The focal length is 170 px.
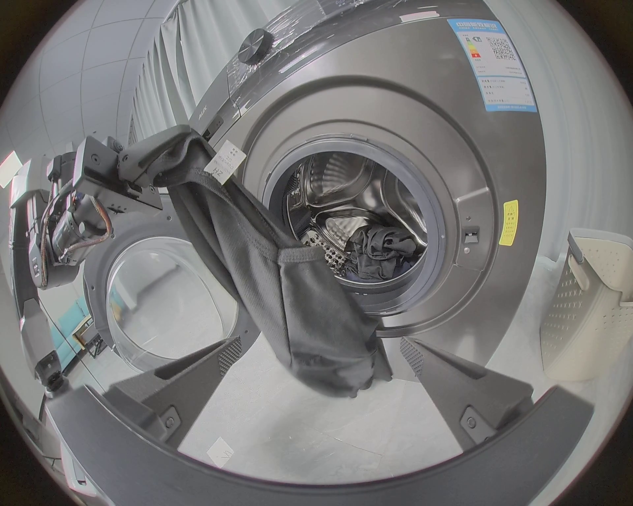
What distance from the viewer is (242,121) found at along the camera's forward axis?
0.228 metres

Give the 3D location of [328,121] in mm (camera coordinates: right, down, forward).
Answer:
(14, -168, 186)

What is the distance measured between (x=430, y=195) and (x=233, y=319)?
441 mm

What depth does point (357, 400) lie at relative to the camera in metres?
0.404

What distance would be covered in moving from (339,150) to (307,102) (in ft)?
0.263

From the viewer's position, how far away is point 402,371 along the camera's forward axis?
38.2 centimetres

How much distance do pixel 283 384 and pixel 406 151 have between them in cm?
73.0

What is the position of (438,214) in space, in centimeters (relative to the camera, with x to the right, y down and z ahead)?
(14.4, -4.5, 17.6)

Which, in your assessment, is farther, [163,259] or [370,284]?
[370,284]

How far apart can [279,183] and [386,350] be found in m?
0.429

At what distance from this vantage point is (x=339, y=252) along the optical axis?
1.964 ft

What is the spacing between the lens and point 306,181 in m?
0.585

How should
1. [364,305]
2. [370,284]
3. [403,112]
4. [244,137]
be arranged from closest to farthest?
[403,112]
[244,137]
[364,305]
[370,284]

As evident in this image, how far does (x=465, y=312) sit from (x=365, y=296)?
201mm

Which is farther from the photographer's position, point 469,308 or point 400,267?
point 400,267

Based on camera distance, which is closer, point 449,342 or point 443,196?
point 443,196

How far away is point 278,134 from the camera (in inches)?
8.92

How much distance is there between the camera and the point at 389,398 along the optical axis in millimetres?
377

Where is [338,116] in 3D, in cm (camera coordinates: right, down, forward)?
(2.6, -16.8, 17.7)

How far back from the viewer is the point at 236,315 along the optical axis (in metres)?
0.365

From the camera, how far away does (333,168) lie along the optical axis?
510 mm

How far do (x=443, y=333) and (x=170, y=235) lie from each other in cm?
54.9

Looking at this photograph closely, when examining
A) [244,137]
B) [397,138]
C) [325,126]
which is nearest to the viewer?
[397,138]
